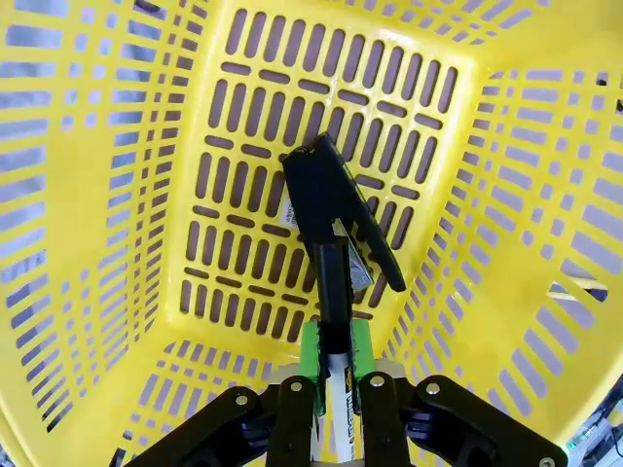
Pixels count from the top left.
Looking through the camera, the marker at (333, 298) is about 13.7 centimetres away.
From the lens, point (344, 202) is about 22.4 centimetres away.
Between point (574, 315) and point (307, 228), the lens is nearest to point (574, 315).
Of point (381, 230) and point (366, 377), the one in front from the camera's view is point (366, 377).
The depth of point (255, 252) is 26.9 centimetres.
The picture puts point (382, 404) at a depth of 9.3 centimetres.
